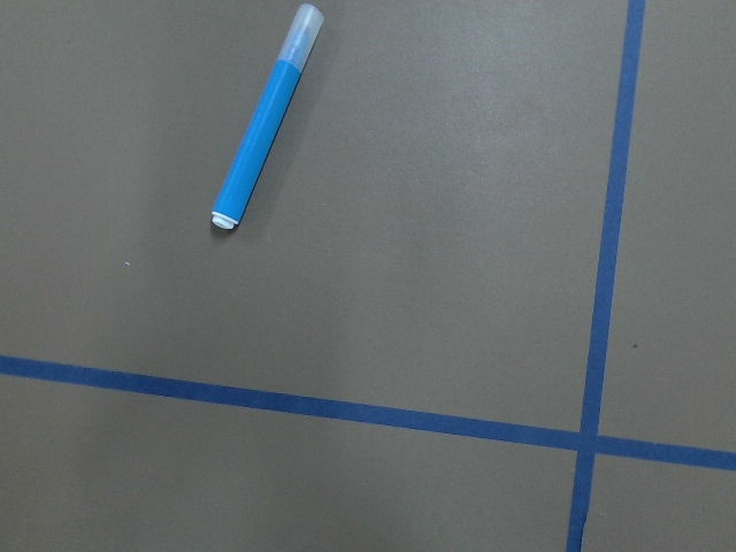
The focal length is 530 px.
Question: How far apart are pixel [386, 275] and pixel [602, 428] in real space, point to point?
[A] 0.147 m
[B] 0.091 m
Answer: [A] 0.147 m

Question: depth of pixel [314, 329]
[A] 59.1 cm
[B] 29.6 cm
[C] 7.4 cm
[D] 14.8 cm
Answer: [B] 29.6 cm

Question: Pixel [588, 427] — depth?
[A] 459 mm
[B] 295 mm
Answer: [B] 295 mm

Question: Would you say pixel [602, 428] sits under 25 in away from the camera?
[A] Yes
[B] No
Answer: [A] Yes

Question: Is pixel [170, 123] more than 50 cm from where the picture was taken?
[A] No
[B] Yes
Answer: [A] No

